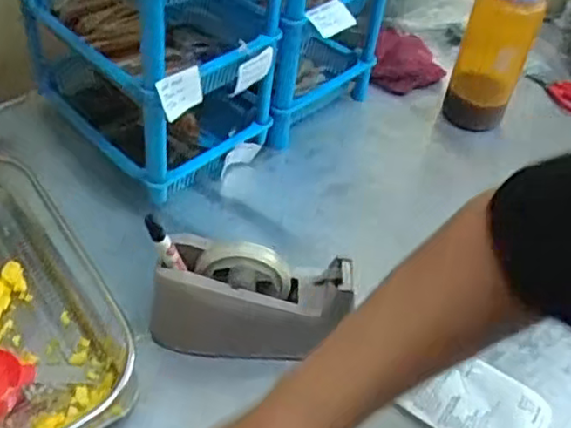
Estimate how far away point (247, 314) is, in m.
0.63
